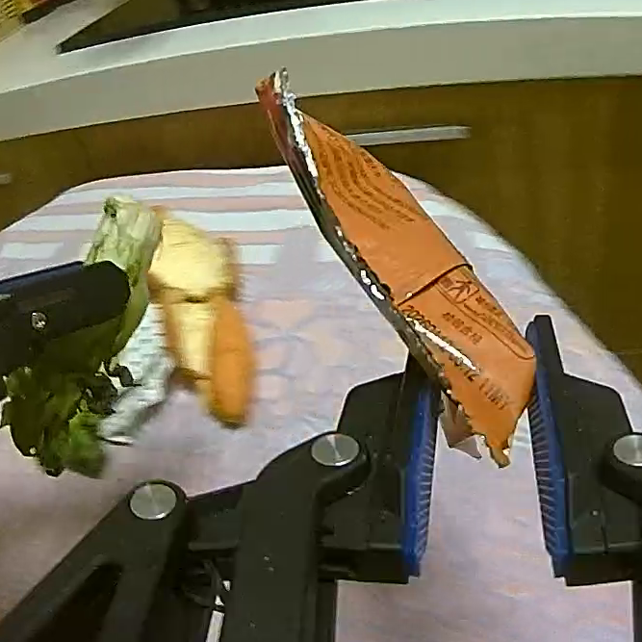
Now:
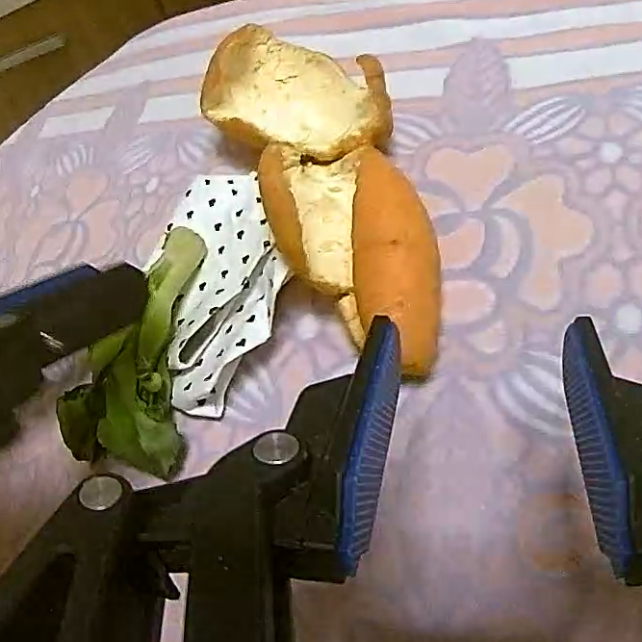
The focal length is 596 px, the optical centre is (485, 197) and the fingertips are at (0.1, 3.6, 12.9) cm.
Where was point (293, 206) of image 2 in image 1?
[176, 327]
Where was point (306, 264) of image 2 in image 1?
[183, 360]
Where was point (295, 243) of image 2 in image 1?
[177, 347]
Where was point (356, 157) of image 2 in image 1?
[216, 301]
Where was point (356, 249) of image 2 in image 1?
[213, 353]
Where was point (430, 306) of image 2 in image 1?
[248, 388]
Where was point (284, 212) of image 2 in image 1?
[171, 329]
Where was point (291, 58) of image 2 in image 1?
[181, 230]
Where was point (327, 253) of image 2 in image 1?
[196, 355]
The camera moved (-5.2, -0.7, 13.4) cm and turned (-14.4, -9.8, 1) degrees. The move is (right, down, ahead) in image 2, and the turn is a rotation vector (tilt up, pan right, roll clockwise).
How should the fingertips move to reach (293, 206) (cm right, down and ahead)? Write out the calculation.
Same point in image 1: (176, 327)
Lens distortion: too large to triangulate
Depth by eye ≈ 18.4 cm
Right of the camera ≈ -6.2 cm
Down from the camera ≈ 0.3 cm
Offset = (right, down, depth) − fingertips = (-6.2, 0.3, 18.4) − (0.1, 3.6, 12.9) = (-6.3, -3.3, 5.5) cm
Between the fingers? no
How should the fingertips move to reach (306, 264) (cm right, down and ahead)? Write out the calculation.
Same point in image 1: (183, 360)
Lens distortion: too large to triangulate
Depth by eye ≈ 17.6 cm
Right of the camera ≈ -5.5 cm
Down from the camera ≈ 2.0 cm
Offset = (right, down, depth) − fingertips = (-5.5, 2.0, 17.6) − (0.1, 3.6, 12.9) = (-5.6, -1.6, 4.7) cm
Between the fingers? no
